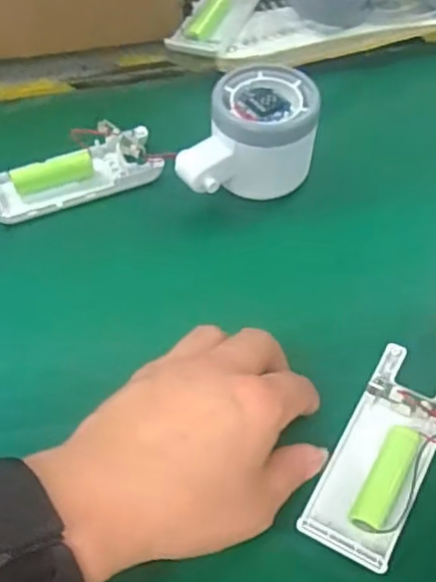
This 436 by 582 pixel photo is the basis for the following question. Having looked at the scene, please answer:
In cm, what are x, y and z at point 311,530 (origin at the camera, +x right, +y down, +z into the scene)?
(3.9, 9.9, 26.6)

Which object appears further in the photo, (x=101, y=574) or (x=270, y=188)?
(x=270, y=188)

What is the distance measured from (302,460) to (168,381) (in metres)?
0.07

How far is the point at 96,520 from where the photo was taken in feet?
0.62

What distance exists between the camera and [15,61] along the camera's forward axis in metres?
0.47

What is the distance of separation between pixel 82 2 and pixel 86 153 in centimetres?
12.2

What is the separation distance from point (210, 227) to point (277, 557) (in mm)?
232

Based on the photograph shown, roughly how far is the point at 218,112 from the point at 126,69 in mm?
133

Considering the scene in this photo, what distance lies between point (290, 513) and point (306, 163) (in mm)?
209

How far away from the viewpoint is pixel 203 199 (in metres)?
0.43

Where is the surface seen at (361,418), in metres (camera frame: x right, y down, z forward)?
(0.067, 0.060, 0.308)

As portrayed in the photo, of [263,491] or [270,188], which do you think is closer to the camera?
[263,491]

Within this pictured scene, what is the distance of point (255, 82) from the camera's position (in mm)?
386

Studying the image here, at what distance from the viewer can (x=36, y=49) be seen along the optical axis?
0.47 metres

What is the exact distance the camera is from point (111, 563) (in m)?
0.19

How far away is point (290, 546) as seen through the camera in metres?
0.27

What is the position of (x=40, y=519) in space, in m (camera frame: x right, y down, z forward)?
(-0.050, 0.064, 0.177)

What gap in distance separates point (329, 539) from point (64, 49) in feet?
1.24

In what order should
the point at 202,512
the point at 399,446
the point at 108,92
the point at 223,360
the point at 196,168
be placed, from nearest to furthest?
the point at 202,512, the point at 223,360, the point at 399,446, the point at 196,168, the point at 108,92

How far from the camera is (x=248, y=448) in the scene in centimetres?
22.6

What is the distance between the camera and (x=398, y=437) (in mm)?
289

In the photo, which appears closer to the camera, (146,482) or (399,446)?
(146,482)

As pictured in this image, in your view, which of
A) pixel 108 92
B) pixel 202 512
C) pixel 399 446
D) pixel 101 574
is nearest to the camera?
pixel 101 574
